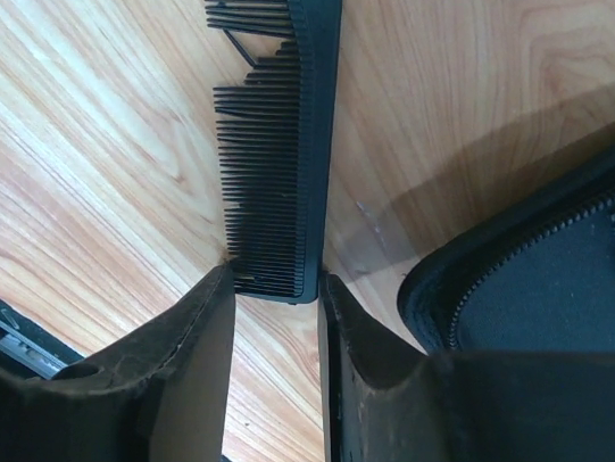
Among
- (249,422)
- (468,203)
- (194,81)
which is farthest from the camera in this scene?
(249,422)

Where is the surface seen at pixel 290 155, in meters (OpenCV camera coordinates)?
(-0.004, -0.019, 0.121)

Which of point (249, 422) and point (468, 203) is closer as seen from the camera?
point (468, 203)

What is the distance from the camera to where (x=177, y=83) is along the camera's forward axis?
4.31 inches

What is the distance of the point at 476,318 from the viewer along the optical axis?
0.13 metres

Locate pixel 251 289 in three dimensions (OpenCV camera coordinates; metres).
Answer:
(-0.017, 0.018, 0.151)

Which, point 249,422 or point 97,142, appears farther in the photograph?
point 249,422

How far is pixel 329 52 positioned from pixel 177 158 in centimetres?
4.6

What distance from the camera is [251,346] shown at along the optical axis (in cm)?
17.5

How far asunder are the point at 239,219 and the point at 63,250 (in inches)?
2.16

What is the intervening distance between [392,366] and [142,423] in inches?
1.47

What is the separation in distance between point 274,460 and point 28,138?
0.604 ft

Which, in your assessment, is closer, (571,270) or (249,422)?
(571,270)

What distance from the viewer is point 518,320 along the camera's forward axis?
0.441 feet

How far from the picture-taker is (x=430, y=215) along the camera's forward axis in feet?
0.45

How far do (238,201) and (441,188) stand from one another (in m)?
0.06

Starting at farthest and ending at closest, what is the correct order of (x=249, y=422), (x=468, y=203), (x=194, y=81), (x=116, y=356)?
(x=249, y=422)
(x=468, y=203)
(x=194, y=81)
(x=116, y=356)

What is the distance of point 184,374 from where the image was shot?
0.289ft

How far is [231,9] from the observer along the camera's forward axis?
0.325 ft

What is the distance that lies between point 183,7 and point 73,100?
1.39 inches

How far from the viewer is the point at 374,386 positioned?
6.2 cm

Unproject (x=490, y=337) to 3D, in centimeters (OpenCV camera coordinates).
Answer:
(5.1, 3.0, 13.8)

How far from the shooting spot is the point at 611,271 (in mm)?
127
